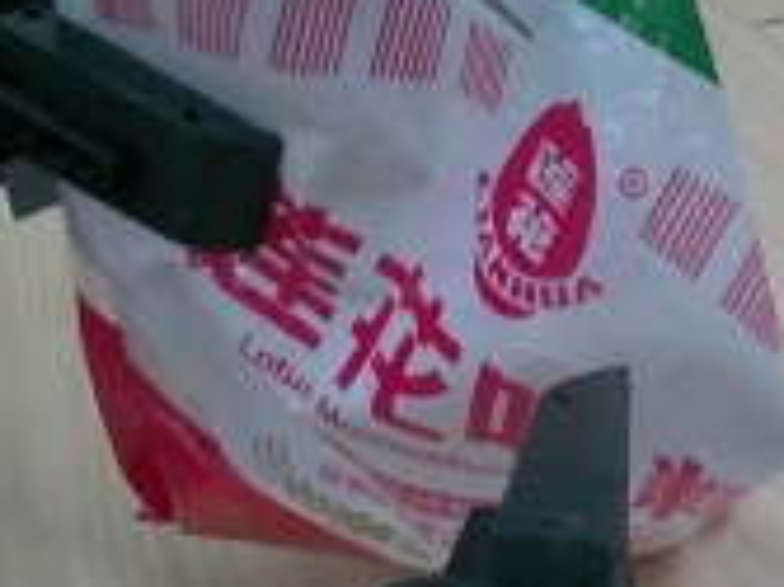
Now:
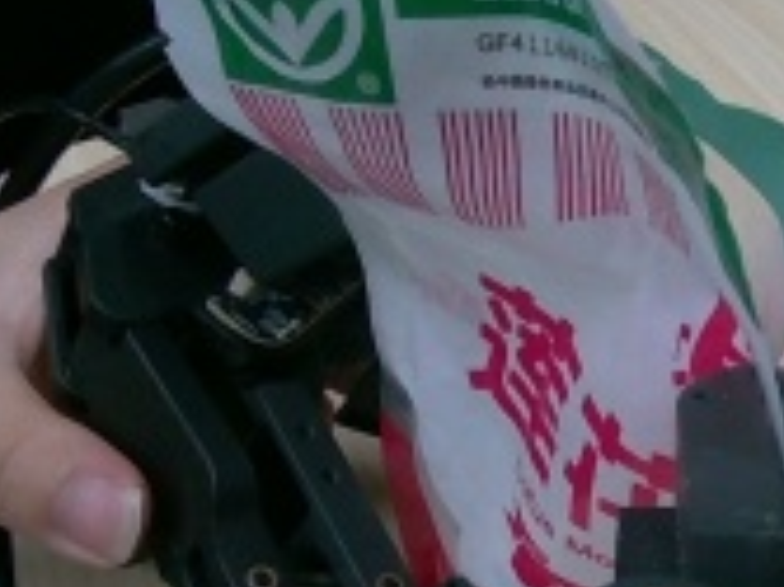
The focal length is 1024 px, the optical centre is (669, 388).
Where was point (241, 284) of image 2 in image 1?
moved
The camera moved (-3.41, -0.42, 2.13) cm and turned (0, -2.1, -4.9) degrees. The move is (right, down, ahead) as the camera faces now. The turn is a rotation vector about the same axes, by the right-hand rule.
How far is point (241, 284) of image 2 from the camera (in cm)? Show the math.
In image 1: it moved, so can't triangulate
Depth by eye ≈ 18.1 cm
